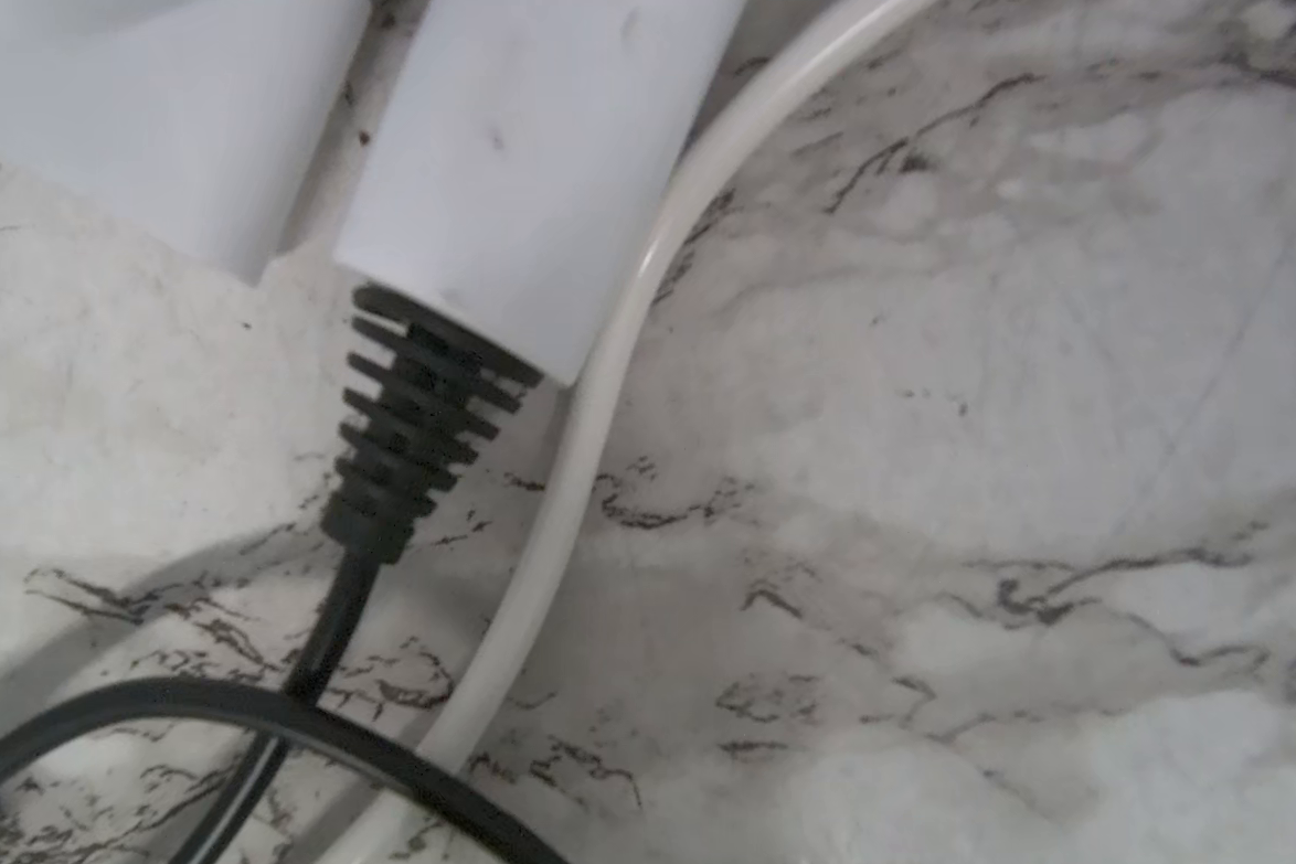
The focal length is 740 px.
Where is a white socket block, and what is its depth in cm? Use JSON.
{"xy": [575, 30], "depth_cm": 7.3}
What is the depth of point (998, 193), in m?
0.098
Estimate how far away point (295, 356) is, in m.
0.113
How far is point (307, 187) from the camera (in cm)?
11.2
